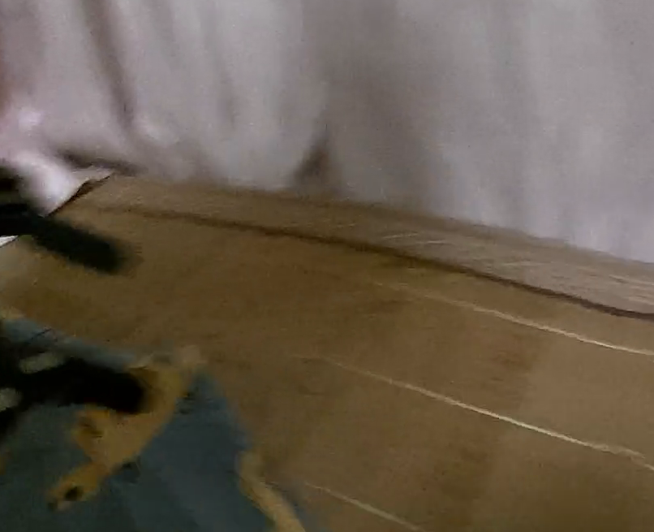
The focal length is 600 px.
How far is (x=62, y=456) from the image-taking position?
0.240 m

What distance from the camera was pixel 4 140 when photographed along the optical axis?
1.712ft

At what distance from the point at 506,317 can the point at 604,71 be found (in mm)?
138

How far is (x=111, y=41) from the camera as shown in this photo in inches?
17.65

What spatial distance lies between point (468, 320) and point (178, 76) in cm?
29.4

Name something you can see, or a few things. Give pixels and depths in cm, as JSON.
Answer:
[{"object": "pants", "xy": [175, 489], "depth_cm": 22.1}]

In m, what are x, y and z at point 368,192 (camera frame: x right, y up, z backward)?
(0.026, 0.048, -0.393)

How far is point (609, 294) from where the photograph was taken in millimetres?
301

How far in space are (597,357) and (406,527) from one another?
5.05 inches

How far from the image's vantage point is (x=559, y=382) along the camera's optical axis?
253 millimetres

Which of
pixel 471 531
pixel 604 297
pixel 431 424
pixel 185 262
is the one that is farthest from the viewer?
pixel 185 262

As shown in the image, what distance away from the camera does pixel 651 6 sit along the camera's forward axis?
24.7 centimetres

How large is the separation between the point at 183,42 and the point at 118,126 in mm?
101

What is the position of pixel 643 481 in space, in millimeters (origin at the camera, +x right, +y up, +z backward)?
(122, -79, -202)

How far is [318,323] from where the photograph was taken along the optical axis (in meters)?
0.311

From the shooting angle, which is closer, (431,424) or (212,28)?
(431,424)

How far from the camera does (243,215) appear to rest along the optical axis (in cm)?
42.0

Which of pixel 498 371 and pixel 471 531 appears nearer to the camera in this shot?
pixel 471 531
